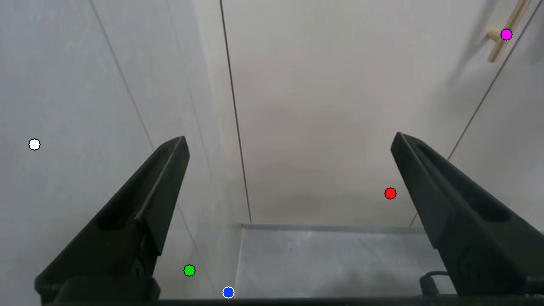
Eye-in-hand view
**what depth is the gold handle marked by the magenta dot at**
0.346 m

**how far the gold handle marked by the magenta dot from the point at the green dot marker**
0.495 m

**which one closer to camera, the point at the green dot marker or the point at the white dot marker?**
the point at the white dot marker

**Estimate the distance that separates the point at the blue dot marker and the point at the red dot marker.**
0.415 m

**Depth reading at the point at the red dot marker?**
0.624 m

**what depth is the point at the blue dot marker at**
0.595 m

